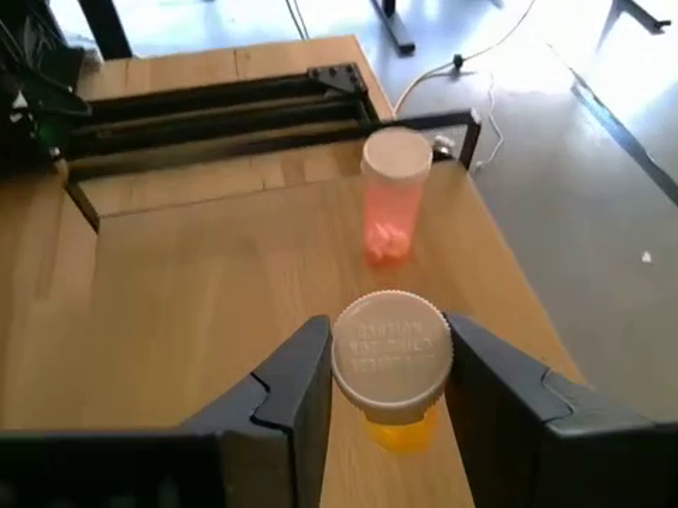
> Estimate the distance between the camera and the surface at column 427, row 218.
(A) 0.416 m
(B) 0.228 m
(B) 0.228 m
> I'm wondering how far the surface at column 271, row 261 is from the pink bottle @ column 396, row 198.
(A) 0.069 m
(B) 0.141 m
(C) 0.288 m
(D) 0.588 m
(A) 0.069 m
> Checking: how far is the surface at column 427, row 218 from the surface at column 9, row 357?
(A) 0.328 m
(B) 0.213 m
(A) 0.328 m
> What's the straight distance from the surface at column 91, row 168 over to the surface at column 86, row 147?
(A) 0.211 m
(B) 0.101 m
(C) 0.146 m
(D) 0.305 m
(D) 0.305 m
> the surface at column 91, row 168 vs the surface at column 9, row 357, which is further away
(A) the surface at column 9, row 357
(B) the surface at column 91, row 168
(A) the surface at column 9, row 357
> What's the distance to the pink bottle @ column 396, row 198 from the camera position?
(A) 0.097 m
(B) 0.180 m
(B) 0.180 m
> Estimate the camera's range to the surface at column 434, row 202.
(A) 2.189 m
(B) 0.234 m
(C) 1.039 m
(D) 0.493 m
(B) 0.234 m
> How far off is the surface at column 86, row 147 from whoever took this picture?
(A) 0.473 m
(B) 0.235 m
(A) 0.473 m
